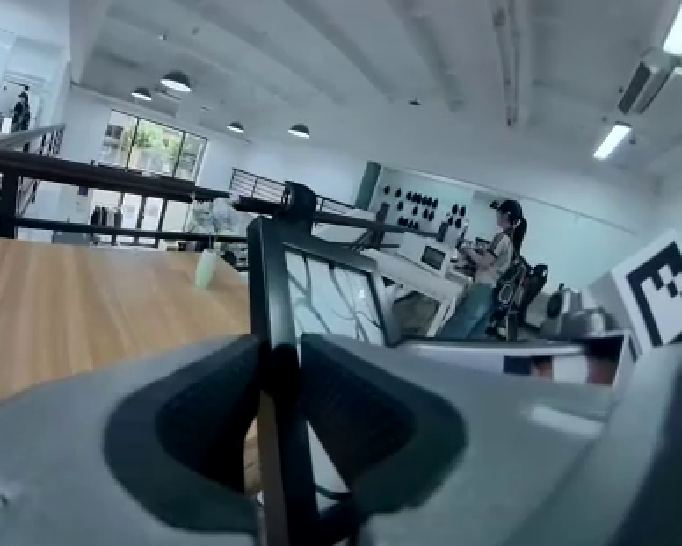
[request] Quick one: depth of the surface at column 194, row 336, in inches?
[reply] 22.7 in
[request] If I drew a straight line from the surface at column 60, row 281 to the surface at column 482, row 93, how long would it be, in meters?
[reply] 5.686 m
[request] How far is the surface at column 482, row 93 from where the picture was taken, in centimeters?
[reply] 389.6 cm
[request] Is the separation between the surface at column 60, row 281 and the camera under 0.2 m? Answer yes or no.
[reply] no
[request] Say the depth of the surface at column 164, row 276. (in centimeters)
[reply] 74.0 cm
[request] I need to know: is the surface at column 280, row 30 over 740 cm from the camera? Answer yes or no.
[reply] no
